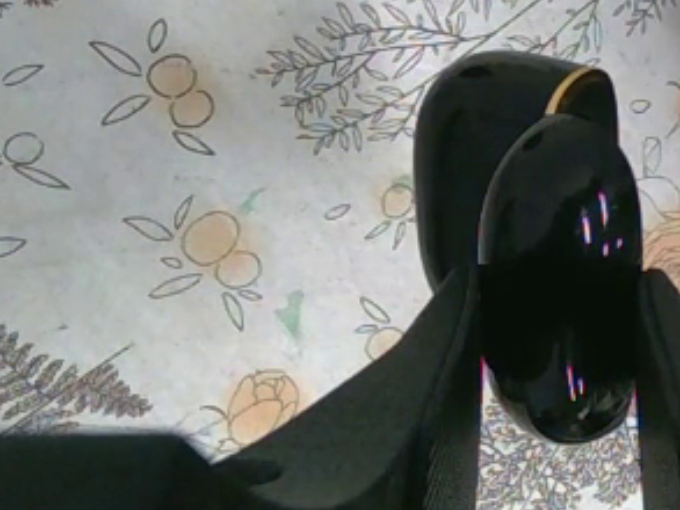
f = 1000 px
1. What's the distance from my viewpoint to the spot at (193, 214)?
23.1cm
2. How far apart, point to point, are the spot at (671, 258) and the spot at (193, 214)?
13.0cm
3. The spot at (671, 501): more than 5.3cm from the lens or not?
Yes
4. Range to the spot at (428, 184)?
15.7cm
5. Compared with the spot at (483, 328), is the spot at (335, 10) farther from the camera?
Yes
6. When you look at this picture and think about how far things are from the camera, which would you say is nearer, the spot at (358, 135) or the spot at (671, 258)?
The spot at (358, 135)
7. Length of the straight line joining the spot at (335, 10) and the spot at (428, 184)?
8.1cm
